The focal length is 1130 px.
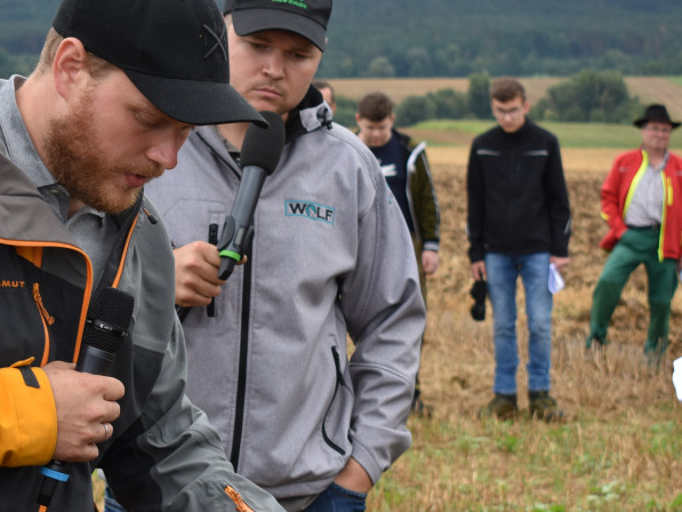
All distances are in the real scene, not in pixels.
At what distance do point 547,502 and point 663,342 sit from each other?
15.0 ft

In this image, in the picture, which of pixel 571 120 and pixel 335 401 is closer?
pixel 335 401

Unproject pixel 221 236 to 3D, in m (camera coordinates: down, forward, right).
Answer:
(-0.06, 3.11, -0.33)

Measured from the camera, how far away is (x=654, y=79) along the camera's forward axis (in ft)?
265

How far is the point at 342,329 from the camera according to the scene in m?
3.53

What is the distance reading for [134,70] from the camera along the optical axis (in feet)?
6.67

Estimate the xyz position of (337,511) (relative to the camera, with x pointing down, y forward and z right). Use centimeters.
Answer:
(77, 340, -1)

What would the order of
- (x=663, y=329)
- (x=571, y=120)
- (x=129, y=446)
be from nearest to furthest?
(x=129, y=446) → (x=663, y=329) → (x=571, y=120)

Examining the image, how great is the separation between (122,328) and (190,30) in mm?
564

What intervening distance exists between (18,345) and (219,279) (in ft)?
3.53

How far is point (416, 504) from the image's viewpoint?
7.15 meters

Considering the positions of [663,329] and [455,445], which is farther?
[663,329]

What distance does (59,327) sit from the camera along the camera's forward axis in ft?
6.87

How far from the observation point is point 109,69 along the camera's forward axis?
6.74 ft

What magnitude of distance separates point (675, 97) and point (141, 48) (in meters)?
69.6

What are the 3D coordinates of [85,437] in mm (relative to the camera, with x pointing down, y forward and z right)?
(324, 1987, -458)

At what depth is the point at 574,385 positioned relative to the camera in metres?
10.7

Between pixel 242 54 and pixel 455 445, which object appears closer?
pixel 242 54

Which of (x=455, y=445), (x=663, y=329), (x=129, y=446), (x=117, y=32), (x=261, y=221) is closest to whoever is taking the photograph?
(x=117, y=32)

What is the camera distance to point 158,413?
250 cm

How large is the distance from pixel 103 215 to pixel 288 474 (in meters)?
1.23

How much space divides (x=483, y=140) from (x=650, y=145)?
7.52ft

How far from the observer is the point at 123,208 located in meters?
2.17
